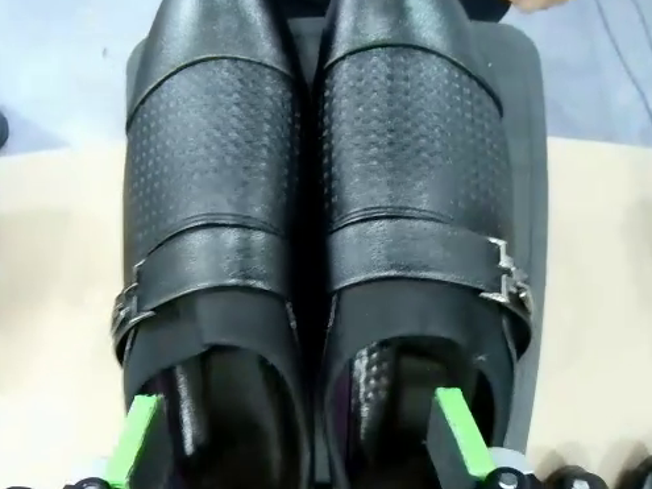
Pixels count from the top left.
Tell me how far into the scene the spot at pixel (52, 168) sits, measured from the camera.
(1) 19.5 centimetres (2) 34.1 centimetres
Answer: (2) 34.1 centimetres
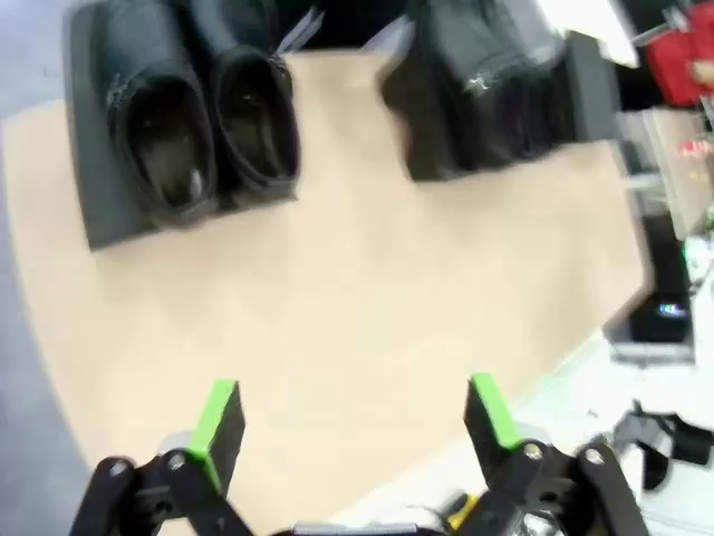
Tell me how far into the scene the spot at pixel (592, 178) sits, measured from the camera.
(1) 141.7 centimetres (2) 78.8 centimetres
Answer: (2) 78.8 centimetres
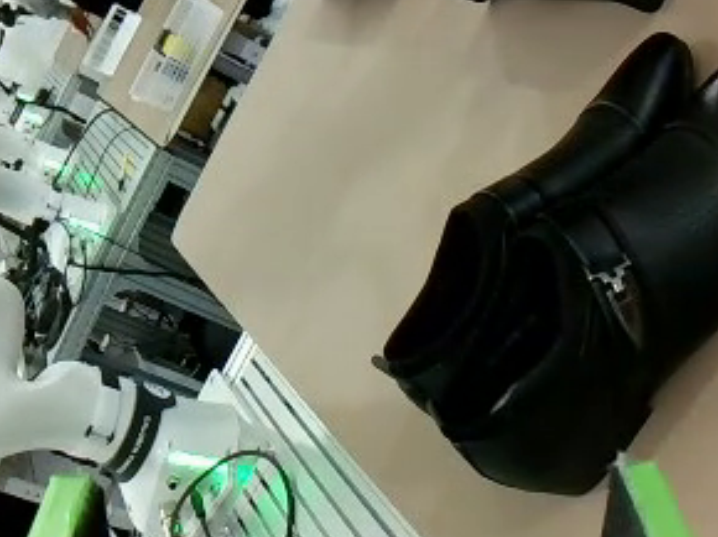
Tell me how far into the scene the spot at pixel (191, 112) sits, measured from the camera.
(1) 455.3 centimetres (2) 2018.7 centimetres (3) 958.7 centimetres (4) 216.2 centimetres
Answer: (4) 216.2 centimetres
